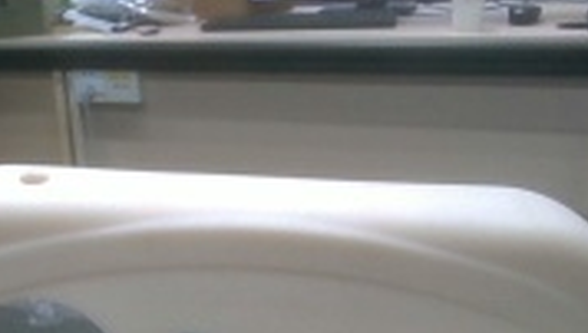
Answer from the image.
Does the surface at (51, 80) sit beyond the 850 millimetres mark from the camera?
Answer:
yes
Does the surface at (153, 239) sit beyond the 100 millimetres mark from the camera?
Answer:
no
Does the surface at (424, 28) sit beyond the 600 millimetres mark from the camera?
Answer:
yes
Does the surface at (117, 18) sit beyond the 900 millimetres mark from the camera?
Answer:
yes
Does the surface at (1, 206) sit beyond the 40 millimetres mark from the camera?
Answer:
yes
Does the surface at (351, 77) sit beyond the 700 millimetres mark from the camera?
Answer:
yes
